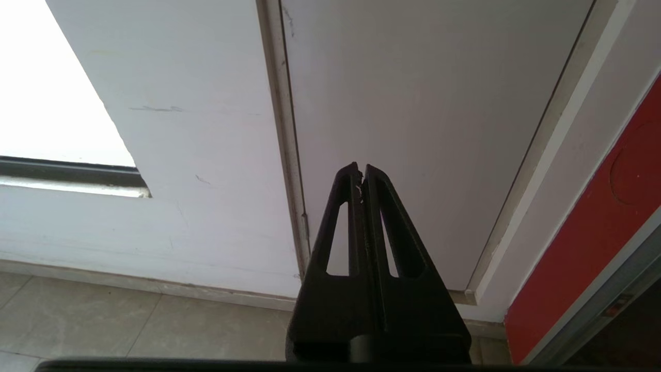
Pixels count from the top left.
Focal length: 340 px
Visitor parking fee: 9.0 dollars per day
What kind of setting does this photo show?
It shows an indoor space beside a plain wall, with daylight coming in on the left.
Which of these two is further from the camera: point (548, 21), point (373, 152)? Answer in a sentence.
Point (373, 152) is the farther one.
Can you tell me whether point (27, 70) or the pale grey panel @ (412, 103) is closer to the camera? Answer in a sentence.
That's the pale grey panel @ (412, 103).
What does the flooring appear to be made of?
The flooring appears to be made of ceramic or stone tiles.
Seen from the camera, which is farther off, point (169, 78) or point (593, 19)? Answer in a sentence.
Point (169, 78) is the more distant one.
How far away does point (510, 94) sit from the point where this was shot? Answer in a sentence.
I'd estimate 608 mm.
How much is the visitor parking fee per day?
The visitor parking fee is 9.0 dollars per day.
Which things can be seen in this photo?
A black gripper, a pale wall with a framed panel, a bright window, a tiled floor and a red surface can be seen.
